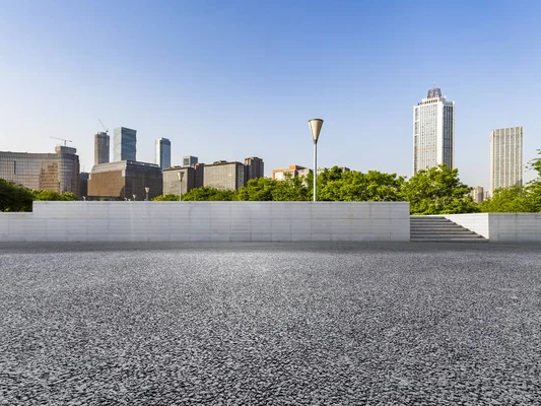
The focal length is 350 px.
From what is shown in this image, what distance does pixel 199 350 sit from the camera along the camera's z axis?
2.78m

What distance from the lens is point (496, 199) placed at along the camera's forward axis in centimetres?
5459

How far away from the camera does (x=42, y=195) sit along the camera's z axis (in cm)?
7597

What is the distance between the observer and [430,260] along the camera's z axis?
8.27 meters

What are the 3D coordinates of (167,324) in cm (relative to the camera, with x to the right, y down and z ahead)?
(-101, 119, 345)

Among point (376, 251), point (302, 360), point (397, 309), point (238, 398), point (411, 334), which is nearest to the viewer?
point (238, 398)

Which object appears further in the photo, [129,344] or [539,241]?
[539,241]

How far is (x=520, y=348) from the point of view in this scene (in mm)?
2854

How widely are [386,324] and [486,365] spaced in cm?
101

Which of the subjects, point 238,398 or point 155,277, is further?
point 155,277

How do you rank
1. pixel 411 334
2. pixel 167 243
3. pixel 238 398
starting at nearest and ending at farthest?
pixel 238 398
pixel 411 334
pixel 167 243

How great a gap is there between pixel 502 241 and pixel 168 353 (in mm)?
16073

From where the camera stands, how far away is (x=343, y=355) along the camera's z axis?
2.68 meters

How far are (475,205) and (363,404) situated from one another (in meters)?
37.7

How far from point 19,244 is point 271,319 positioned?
1348 cm

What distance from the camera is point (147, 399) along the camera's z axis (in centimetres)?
204

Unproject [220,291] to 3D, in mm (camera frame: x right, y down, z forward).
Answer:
(-690, 1233, 4868)

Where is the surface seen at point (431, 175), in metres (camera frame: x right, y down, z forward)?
(13.88, -2.39, 30.28)

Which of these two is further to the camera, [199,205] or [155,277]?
[199,205]

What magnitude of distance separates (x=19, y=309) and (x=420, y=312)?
178 inches

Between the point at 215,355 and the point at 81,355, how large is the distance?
40.4 inches

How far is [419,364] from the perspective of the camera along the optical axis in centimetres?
252

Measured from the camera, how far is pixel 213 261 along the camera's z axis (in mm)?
7982
